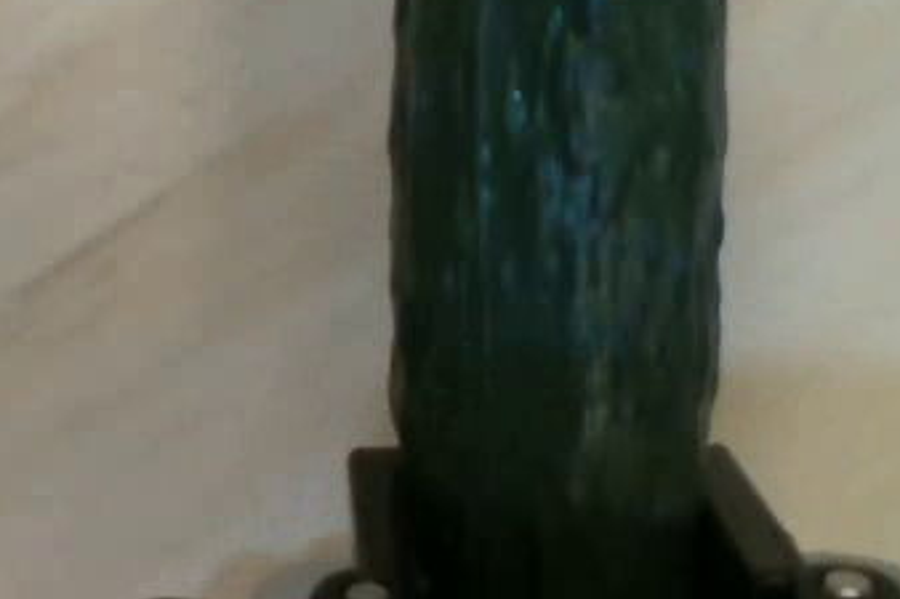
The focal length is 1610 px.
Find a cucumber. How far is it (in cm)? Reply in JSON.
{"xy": [555, 134], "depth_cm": 15.3}
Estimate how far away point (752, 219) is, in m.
0.221
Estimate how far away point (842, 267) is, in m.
0.219
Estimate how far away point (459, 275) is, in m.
0.159
